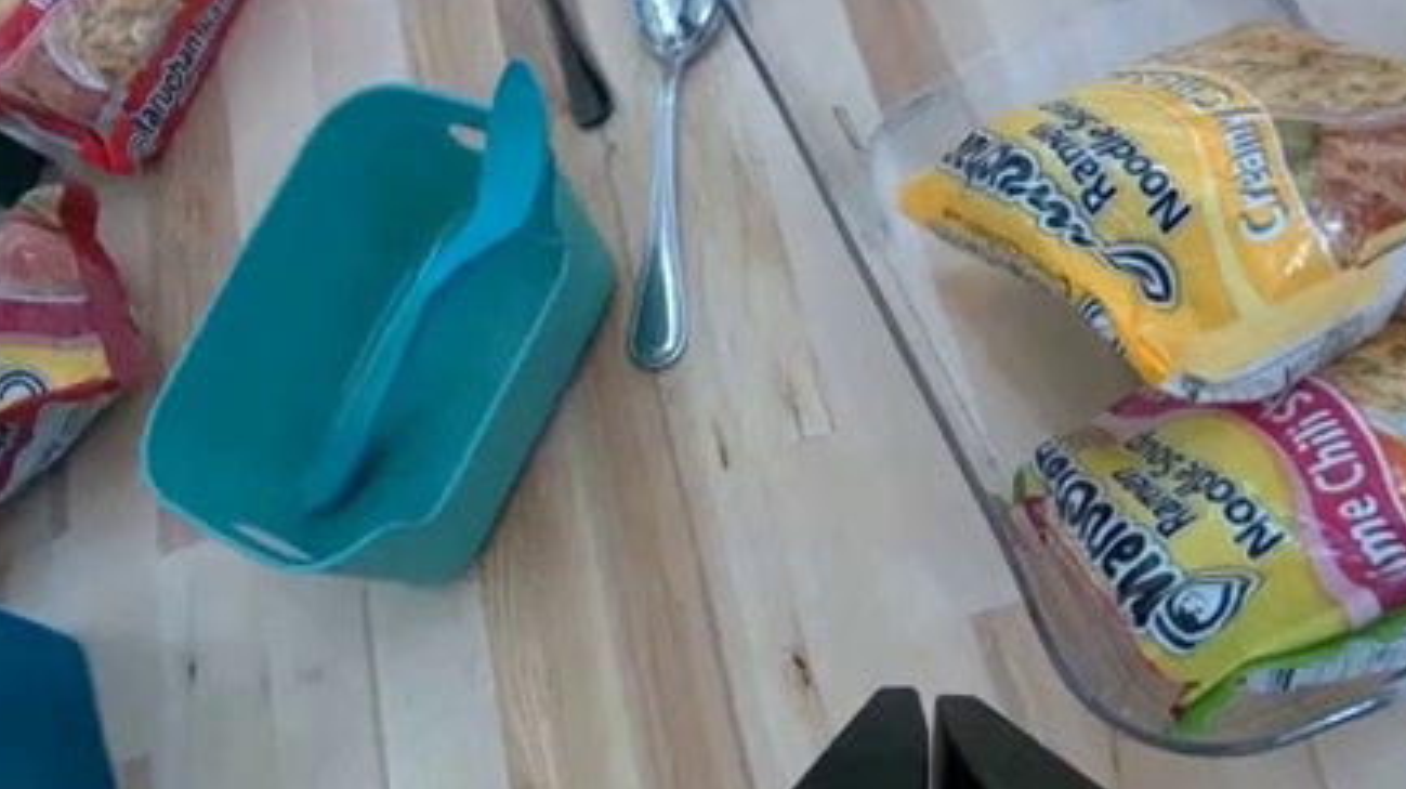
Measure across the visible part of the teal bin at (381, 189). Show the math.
Real span ≈ 11.4 cm
Edges: (237, 264), (545, 424)
Span in the image = √((545 - 237)² + (424 - 264)²) = 347 px
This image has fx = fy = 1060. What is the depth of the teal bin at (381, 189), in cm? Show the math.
Depth = focal length · real span / span in the image = 1060 · 11.4 / 347 = 34.8 cm
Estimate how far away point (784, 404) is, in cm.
34.0
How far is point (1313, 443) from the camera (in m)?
0.21
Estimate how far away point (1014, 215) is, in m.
0.25
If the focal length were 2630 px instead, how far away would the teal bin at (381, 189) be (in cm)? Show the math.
Depth = focal length · real span / span in the image = 2630 · 11.4 / 347 = 86.4 cm
